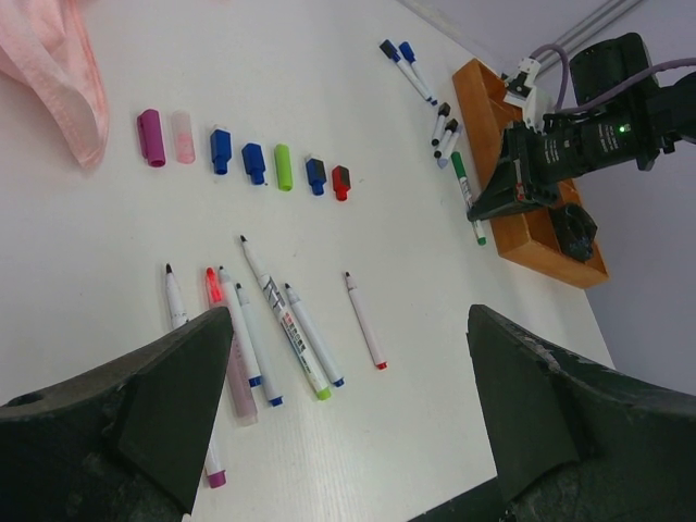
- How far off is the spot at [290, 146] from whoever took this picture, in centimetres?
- 39.3 cm
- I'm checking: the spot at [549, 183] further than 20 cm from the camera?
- yes
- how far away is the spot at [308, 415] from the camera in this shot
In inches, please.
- 11.7 in
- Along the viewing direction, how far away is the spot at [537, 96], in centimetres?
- 50.2 cm
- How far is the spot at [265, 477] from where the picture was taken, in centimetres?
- 26.2 cm
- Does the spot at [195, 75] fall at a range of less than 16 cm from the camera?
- no
